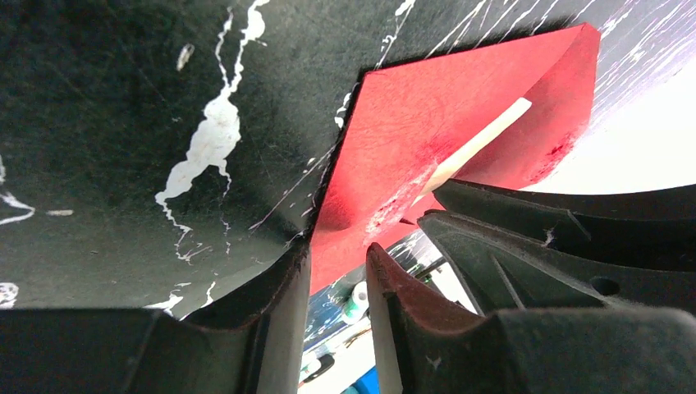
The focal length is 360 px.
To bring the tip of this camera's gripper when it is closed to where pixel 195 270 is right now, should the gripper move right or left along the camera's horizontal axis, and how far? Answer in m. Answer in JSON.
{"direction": "left", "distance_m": 0.043}

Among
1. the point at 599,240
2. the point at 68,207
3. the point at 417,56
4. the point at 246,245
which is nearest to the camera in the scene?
the point at 68,207

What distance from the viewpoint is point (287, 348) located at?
90mm

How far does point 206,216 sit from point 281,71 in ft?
0.144

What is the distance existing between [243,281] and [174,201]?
0.073 meters

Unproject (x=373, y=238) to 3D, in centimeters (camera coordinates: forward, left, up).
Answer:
(19.5, -1.8, -2.1)

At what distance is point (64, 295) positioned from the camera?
0.269ft

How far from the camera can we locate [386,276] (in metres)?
0.099

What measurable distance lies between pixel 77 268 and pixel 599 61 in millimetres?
262

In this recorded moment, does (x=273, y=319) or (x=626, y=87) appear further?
(x=626, y=87)

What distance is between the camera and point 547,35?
121mm

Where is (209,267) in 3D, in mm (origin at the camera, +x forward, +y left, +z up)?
(115, 43, -22)

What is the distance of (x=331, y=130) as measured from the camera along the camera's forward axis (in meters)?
0.094

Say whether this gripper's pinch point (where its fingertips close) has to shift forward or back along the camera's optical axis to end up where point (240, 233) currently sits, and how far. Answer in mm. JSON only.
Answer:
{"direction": "back", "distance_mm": 40}

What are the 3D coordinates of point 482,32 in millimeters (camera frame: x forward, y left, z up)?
(100, -40, 48)

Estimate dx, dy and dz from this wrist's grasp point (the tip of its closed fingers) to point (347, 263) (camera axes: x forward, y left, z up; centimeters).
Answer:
(5.5, -0.6, -1.9)

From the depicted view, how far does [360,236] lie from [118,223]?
0.118 m

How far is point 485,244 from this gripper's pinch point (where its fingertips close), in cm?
7.1

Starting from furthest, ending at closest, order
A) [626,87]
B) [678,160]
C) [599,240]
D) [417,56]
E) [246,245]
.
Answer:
[678,160] → [626,87] → [599,240] → [246,245] → [417,56]

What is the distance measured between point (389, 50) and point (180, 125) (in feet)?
0.160

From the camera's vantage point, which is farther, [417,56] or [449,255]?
[449,255]

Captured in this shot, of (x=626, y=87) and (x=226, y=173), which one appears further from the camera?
(x=626, y=87)

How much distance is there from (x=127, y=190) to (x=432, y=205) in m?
0.180

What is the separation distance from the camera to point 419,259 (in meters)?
0.448

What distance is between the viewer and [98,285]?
0.284 feet

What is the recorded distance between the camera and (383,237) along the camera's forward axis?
207 millimetres

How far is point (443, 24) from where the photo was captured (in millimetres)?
86
